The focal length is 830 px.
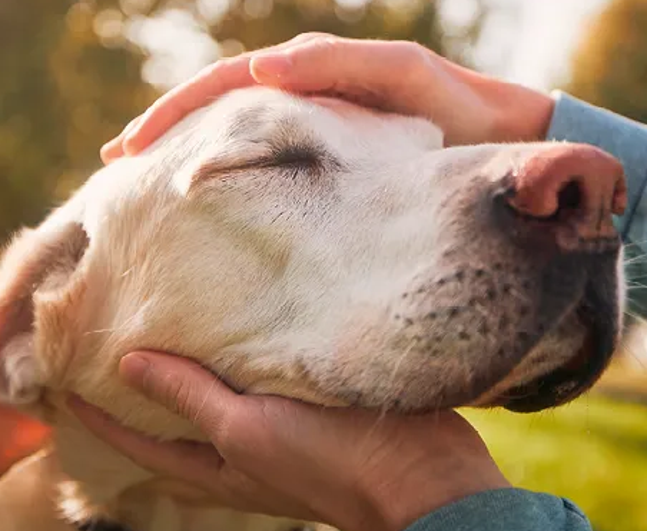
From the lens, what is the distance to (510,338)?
1.55 meters

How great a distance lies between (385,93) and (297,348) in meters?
0.94

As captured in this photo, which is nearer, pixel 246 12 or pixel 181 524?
pixel 181 524

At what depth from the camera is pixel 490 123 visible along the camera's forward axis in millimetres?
2585

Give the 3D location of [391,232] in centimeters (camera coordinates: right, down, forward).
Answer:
(14, -7, 177)

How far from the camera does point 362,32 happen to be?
8341 millimetres

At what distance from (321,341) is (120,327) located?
61cm

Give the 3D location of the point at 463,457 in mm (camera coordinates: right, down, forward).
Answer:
(277, 380, 1643)

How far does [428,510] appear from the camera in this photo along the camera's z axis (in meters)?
1.55

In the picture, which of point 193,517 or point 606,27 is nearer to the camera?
point 193,517

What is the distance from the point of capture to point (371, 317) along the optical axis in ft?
5.53

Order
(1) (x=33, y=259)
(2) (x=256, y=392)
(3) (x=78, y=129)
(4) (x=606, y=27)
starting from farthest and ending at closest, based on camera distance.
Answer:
1. (4) (x=606, y=27)
2. (3) (x=78, y=129)
3. (1) (x=33, y=259)
4. (2) (x=256, y=392)

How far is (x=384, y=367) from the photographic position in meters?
1.64

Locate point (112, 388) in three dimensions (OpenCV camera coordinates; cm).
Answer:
(-54, 31, 211)

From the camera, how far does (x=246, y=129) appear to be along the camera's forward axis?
2.02 meters

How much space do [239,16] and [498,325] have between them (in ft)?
18.8

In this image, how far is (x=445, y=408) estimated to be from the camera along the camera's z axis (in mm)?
1649

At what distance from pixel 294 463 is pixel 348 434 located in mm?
128

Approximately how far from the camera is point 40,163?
6299 mm

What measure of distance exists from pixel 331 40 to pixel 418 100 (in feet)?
1.14

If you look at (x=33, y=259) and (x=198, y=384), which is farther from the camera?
(x=33, y=259)

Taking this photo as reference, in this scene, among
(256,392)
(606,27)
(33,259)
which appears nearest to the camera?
(256,392)

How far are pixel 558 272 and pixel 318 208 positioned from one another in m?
0.61
